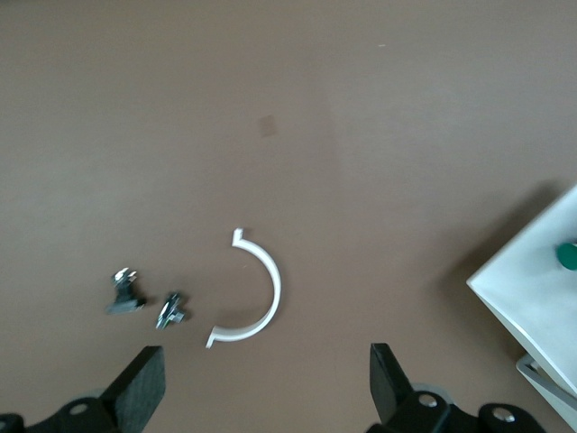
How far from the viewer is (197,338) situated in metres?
0.572

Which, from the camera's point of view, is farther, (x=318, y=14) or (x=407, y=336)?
(x=407, y=336)

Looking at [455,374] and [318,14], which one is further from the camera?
[455,374]

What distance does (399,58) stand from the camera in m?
0.536

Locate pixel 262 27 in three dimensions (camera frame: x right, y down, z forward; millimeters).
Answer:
(-44, -295, 531)

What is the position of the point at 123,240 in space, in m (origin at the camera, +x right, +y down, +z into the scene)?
(-0.270, 0.032, 0.558)

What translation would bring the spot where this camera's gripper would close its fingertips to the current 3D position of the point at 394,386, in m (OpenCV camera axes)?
(0.044, -0.007, -0.049)

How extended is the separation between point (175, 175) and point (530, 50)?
1.918 ft

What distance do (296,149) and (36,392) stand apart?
589 mm

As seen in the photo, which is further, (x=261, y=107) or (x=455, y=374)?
(x=455, y=374)

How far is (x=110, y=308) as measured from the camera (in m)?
0.548

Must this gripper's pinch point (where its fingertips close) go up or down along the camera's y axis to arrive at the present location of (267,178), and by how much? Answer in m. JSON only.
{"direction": "up", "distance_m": 0.129}

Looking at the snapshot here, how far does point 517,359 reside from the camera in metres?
0.576

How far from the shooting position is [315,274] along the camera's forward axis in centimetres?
56.4

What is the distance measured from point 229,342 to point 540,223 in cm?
50.1

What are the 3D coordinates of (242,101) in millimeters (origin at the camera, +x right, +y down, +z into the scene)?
(-75, -184, 540)

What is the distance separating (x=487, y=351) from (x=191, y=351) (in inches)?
19.28

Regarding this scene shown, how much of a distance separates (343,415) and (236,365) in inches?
7.79

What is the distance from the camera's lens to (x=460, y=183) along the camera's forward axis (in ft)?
1.812

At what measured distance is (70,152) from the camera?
0.546 meters

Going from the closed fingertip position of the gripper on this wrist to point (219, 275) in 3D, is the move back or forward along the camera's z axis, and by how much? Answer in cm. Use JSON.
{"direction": "forward", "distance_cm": 39.9}

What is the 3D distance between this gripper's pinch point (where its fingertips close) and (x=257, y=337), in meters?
0.430

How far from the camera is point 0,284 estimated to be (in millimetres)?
563

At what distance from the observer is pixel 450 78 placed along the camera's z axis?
21.21 inches

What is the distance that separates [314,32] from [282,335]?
480 mm
